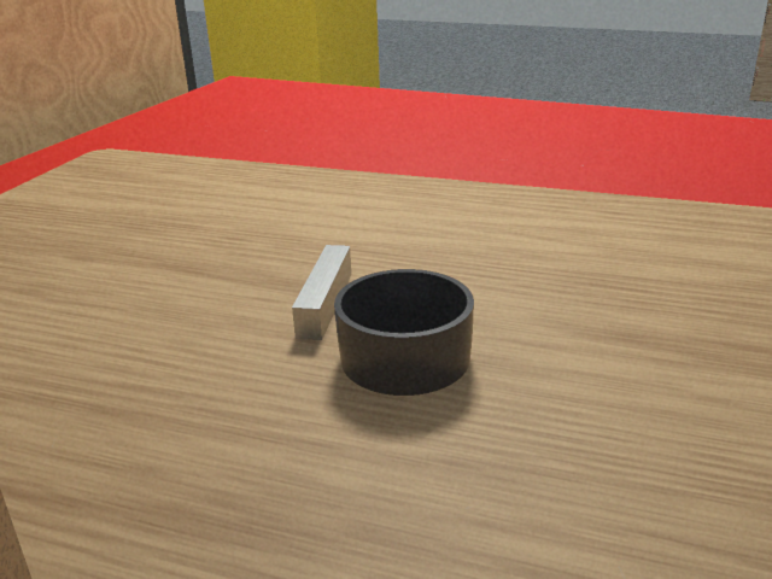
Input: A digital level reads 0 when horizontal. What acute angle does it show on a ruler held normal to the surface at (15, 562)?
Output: 0°
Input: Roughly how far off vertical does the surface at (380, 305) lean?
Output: 2°
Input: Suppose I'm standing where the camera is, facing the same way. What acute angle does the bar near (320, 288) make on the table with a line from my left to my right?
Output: 81°
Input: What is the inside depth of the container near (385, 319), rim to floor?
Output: 1.0 inches
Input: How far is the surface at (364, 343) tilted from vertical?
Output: 1°
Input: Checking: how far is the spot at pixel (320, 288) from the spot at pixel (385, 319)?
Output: 1.5 inches
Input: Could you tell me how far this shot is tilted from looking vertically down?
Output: 62°
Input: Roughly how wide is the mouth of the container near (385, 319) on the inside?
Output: 2.3 inches
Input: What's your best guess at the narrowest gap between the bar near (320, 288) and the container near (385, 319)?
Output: 0.5 inches
